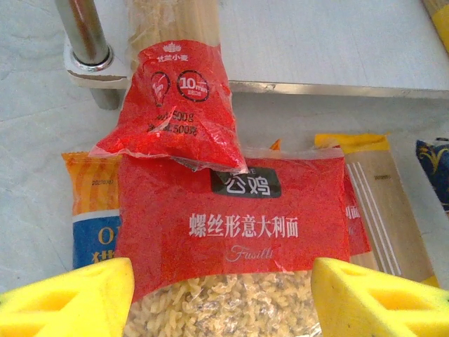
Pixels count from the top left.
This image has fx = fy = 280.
Input: To the gripper's fingertips, which is closer: the blue-and-orange bag at (91, 232) or the red fusilli bag at (231, 225)?
Output: red fusilli bag
Input: Is the red fusilli bag at (231, 225) positioned on the right or on the left of the shelf leg at (85, 35), as seen in the image?
Output: right
Input: To land on the red fusilli bag at (231, 225), should the shelf leg at (85, 35) move up or down on screen?
Output: down
